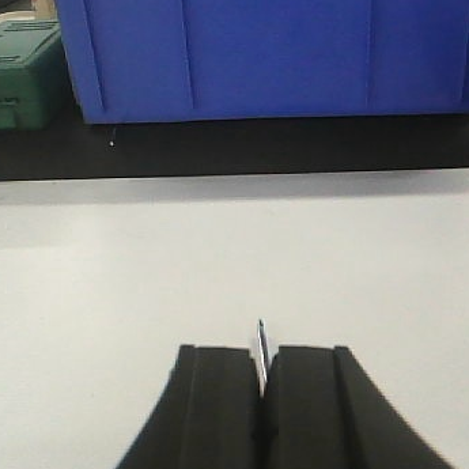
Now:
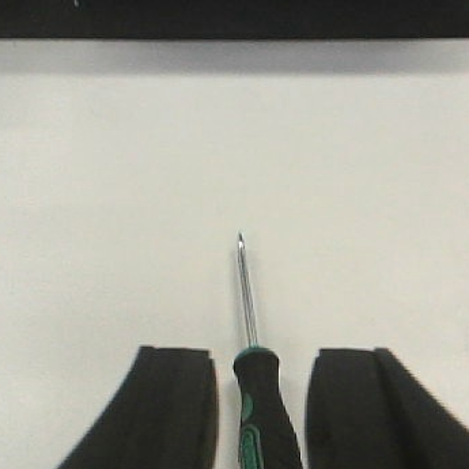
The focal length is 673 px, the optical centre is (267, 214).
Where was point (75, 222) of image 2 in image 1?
[101, 319]
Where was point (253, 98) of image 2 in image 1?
[272, 217]
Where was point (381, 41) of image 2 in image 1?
[390, 171]
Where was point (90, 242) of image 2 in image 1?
[114, 336]
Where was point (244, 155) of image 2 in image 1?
[264, 261]
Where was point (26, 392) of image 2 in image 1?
out of view
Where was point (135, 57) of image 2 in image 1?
[163, 189]
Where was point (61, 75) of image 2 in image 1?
[94, 204]
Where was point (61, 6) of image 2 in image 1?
[98, 149]
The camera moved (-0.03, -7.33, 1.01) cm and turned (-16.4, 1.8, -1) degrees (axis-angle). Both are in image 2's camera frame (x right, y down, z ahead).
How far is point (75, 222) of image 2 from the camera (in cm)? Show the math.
In image 1: (101, 319)
Lens distortion: small
With the camera's turn undone = (101, 319) rotated by (16.4, -1.8, 1) degrees = (79, 122)
Shift in y = 122 − 222 = -100 px
Pixels from centre = 122 − 214 = -92 px
Depth = (focal length × move down − pixels from centre × move ahead) / shift = (673 × (-7.33) − (-92) × 1.01) / (-100) = (-4933.09 − (-92.92)) / (-100) = -4840.17 / (-100) = 48.4 cm
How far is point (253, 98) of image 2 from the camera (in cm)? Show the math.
In image 1: (272, 217)
Lens distortion: small
With the camera's turn undone = (272, 217) rotated by (16.4, -1.8, 1) degrees = (252, 19)
Shift in y = 19 − 98 = -79 px
Pixels from centre = 19 − 214 = -195 px
Depth = (focal length × move down − pixels from centre × move ahead) / shift = (673 × (-7.33) − (-195) × 1.01) / (-79) = (-4933.09 − (-196.95)) / (-79) = -4736.14 / (-79) = 60.0 cm
